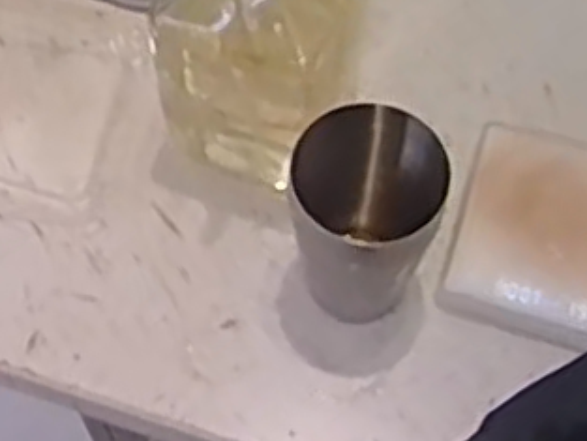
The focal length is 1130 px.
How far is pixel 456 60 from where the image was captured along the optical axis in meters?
0.741

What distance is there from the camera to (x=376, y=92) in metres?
0.721

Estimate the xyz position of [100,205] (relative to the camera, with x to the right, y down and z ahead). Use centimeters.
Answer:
(-11.8, -0.9, 68.9)

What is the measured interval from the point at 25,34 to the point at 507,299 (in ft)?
1.163

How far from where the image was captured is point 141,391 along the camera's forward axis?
0.642m

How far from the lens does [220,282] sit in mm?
669

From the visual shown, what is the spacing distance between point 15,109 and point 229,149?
0.150 meters

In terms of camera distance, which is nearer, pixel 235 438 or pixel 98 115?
pixel 235 438

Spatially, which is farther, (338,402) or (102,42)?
(102,42)

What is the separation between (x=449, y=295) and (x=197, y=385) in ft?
0.500

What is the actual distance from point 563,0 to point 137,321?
1.163 ft

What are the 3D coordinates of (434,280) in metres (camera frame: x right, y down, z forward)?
(0.083, 0.035, 0.667)

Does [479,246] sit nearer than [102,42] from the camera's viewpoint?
Yes

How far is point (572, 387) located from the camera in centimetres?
38.6

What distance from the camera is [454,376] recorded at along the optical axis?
0.646m

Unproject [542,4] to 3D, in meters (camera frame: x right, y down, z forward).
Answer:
(0.166, -0.144, 0.752)

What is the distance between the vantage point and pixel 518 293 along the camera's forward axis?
648mm

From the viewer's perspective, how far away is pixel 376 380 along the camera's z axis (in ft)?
2.113

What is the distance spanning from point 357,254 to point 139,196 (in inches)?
7.22

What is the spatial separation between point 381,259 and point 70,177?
227 mm

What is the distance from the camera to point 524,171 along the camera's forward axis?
668 mm
